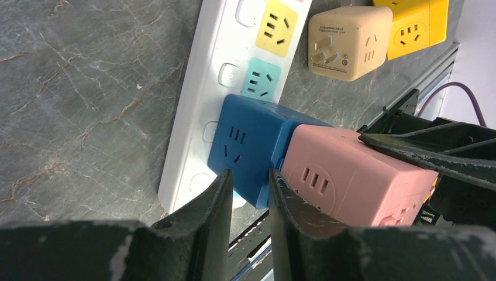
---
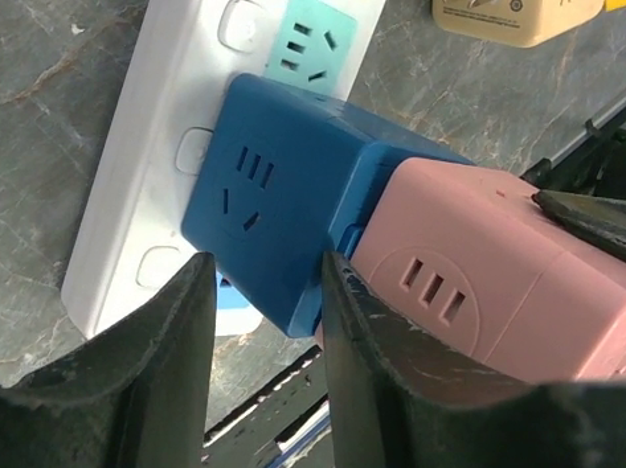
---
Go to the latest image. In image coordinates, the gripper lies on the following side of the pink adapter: left.
